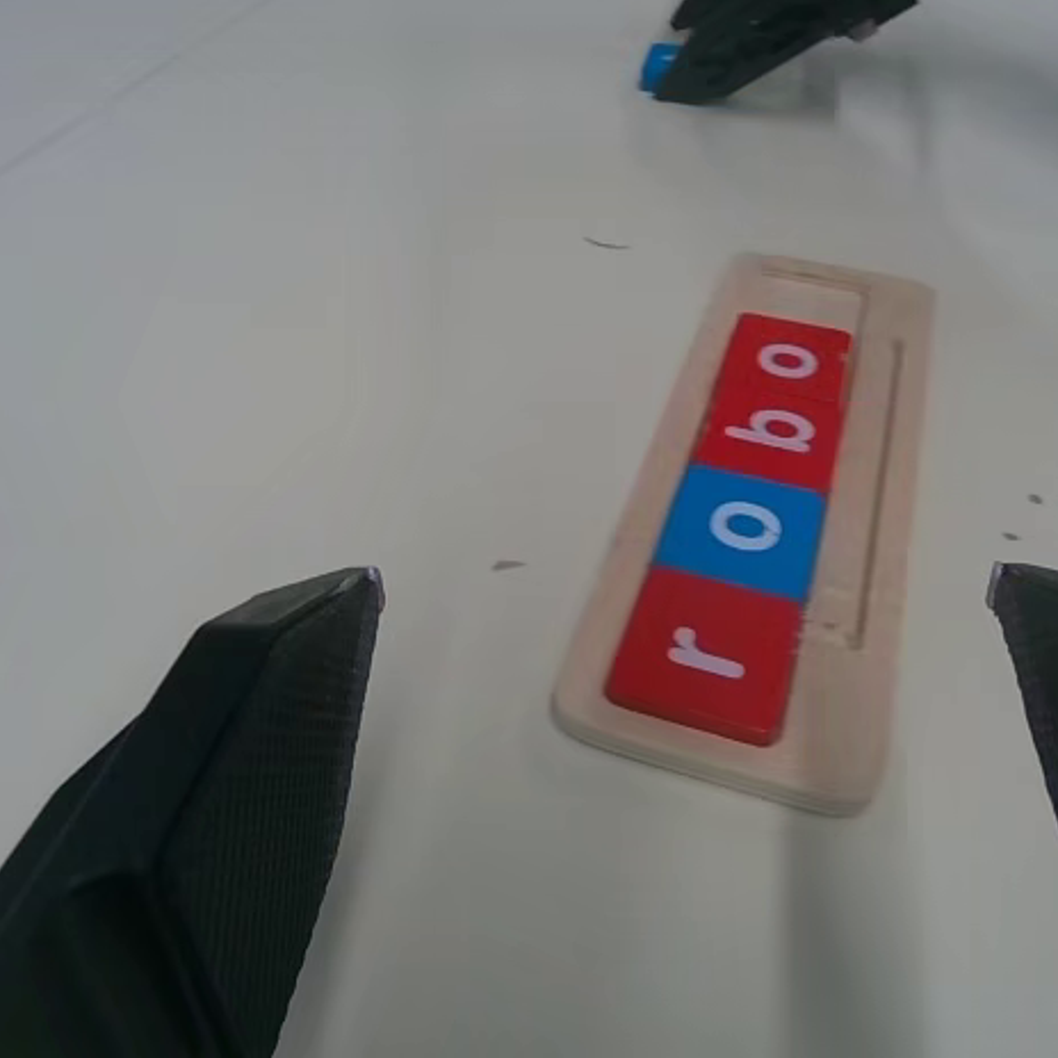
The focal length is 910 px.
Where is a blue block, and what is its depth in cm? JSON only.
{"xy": [744, 532], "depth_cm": 17.5}
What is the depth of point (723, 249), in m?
0.262
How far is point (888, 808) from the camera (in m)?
0.147
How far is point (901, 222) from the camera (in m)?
0.271
